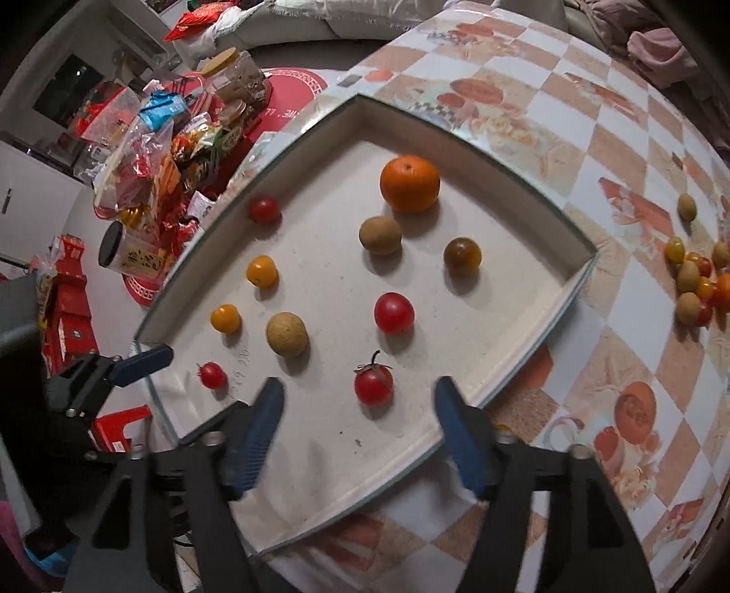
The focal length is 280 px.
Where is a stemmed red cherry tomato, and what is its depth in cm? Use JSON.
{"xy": [373, 379], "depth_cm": 14.5}
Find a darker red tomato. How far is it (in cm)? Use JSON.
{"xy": [393, 311], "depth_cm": 14.9}
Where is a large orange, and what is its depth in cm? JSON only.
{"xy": [409, 179], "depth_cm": 15.0}
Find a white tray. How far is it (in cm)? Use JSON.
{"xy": [333, 455], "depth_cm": 16.1}
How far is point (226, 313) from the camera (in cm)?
18.2
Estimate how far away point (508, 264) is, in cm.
15.5
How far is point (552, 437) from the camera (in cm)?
13.1
